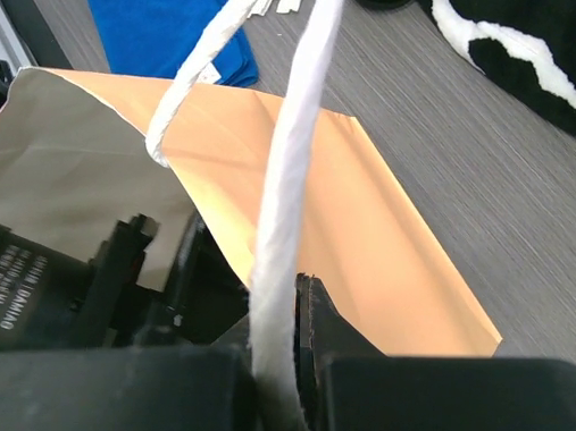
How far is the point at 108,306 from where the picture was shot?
0.530 feet

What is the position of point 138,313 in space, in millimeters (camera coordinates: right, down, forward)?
(-56, 37, 166)

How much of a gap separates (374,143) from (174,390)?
0.438 metres

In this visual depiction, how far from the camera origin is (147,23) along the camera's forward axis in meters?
0.515

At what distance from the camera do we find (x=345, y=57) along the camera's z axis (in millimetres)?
483

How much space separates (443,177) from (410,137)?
53mm

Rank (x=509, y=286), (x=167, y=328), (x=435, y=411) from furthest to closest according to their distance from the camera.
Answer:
(x=509, y=286) > (x=167, y=328) > (x=435, y=411)

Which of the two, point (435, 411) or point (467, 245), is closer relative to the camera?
point (435, 411)

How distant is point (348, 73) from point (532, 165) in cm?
20.8

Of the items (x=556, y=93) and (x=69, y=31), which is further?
(x=69, y=31)

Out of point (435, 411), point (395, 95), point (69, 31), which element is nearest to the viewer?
point (435, 411)

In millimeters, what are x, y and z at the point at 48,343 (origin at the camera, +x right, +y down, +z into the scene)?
(-84, 45, 156)

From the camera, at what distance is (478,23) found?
438mm

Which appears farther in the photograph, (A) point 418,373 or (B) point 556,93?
(B) point 556,93

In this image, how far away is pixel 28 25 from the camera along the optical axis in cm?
56.5

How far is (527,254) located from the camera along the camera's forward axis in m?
0.397

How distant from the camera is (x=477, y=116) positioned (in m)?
0.442

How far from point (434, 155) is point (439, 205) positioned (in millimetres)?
52

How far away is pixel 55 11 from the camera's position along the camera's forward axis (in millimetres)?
560

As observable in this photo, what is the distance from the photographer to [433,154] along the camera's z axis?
43.8cm

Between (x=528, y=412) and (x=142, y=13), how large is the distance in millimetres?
577

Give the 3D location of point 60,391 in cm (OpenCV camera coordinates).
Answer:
(-1.7, 1.3, 3.3)

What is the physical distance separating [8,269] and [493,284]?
0.373m
